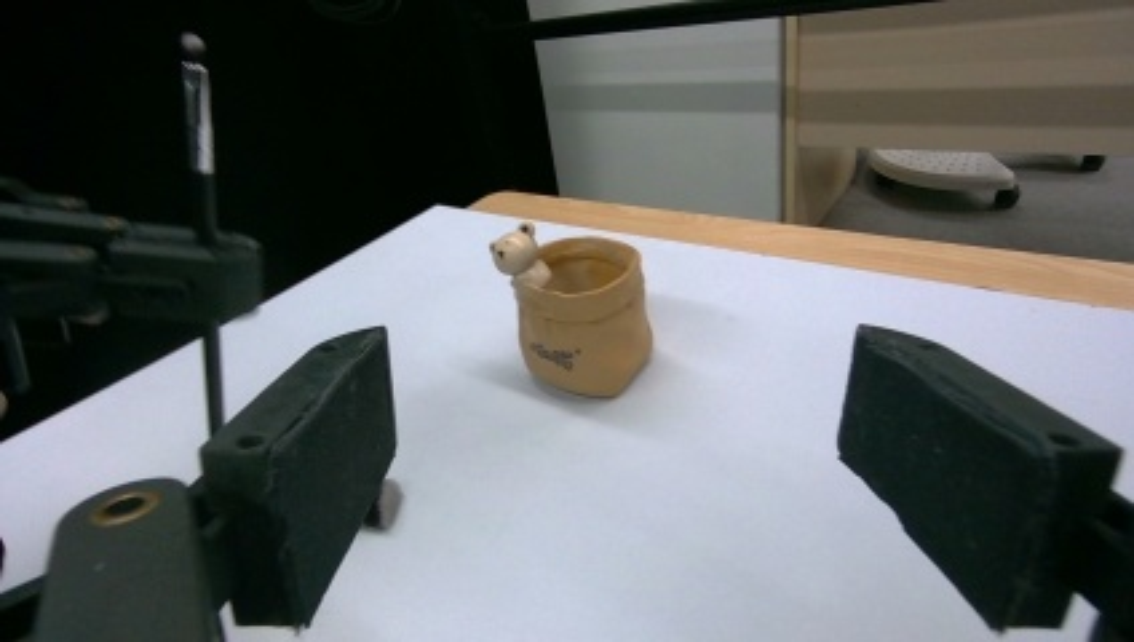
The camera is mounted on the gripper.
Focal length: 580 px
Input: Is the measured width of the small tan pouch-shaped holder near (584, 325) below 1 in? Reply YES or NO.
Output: NO
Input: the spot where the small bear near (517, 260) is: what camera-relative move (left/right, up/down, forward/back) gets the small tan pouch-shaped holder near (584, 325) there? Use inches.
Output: 1.5 in left, 1.4 in up and 0.2 in forward
